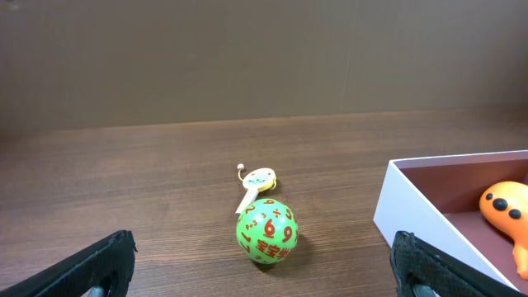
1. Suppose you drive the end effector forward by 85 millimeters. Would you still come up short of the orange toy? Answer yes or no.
Yes
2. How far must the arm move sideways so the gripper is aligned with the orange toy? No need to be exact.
268 millimeters to the right
